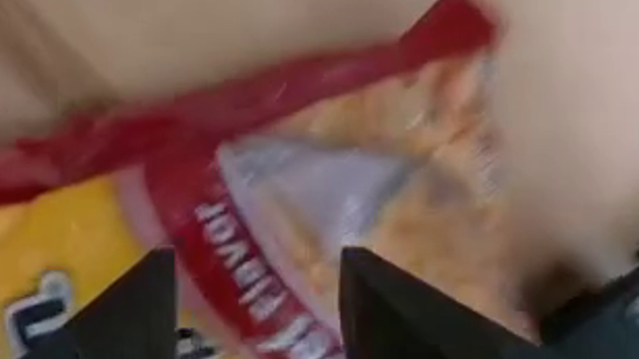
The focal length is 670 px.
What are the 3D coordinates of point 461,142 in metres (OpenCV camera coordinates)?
(0.026, -0.007, 0.132)

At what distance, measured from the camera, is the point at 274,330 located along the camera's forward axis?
0.123m

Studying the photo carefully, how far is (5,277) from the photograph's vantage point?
0.368 feet

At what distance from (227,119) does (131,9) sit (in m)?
0.030

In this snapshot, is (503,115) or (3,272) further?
(503,115)

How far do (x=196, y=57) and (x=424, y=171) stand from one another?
5.0 centimetres

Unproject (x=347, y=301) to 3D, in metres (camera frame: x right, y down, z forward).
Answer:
(0.004, 0.018, 0.103)

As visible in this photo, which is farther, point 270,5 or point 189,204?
point 270,5

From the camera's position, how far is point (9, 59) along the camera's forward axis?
11.9cm

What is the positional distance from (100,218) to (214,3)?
0.049 m

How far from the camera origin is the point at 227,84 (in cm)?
14.1

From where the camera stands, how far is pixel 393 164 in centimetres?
12.7

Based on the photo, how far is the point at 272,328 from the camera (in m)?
0.123

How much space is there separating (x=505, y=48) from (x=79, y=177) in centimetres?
10.5

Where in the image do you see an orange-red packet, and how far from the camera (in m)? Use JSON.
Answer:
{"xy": [260, 279], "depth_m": 0.120}

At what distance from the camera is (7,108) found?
0.123 m

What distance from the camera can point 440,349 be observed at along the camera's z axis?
0.244ft

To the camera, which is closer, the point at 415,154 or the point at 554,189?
the point at 415,154
